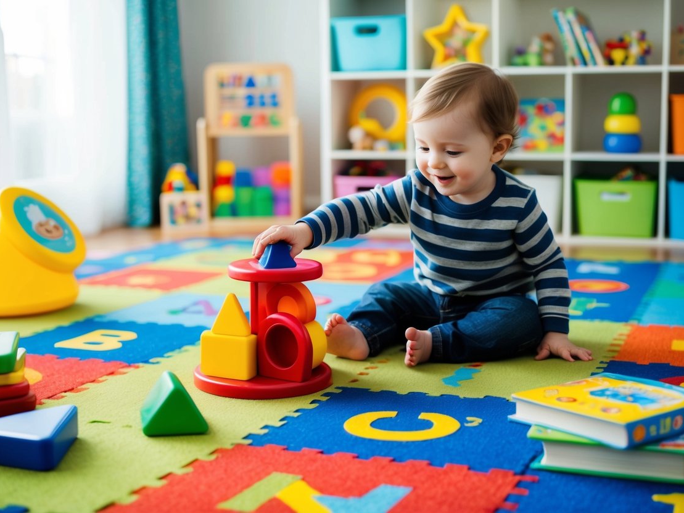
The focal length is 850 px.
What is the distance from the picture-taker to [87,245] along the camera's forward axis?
2747 millimetres

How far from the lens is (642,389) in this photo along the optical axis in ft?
3.25

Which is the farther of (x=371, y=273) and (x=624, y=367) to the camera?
(x=371, y=273)

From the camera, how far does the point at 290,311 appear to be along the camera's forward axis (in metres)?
1.22

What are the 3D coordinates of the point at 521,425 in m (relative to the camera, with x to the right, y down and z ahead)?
(0.22, 0.21, 1.06)

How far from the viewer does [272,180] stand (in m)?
3.19

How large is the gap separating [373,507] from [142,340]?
0.79 meters

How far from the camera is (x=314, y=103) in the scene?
3502mm

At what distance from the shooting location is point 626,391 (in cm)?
99

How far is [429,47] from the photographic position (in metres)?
3.02

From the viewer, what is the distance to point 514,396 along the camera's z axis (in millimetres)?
979

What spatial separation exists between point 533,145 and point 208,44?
1488mm

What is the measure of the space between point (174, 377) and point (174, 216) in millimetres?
2056

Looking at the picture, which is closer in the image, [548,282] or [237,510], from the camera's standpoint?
[237,510]

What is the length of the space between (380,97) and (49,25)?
1.16 m

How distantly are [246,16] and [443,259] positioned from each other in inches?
93.6

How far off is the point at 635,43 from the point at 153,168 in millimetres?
1805

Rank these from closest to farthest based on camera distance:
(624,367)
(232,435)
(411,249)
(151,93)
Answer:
(232,435), (624,367), (411,249), (151,93)

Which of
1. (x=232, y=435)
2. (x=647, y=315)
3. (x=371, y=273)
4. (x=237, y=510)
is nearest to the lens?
(x=237, y=510)

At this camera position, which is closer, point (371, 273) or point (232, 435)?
point (232, 435)

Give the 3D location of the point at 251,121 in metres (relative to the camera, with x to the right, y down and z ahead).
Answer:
(-0.34, -0.50, 3.16)

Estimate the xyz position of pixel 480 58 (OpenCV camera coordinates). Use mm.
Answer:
(467, -666, 2865)

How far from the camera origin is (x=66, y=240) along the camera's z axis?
1841 mm
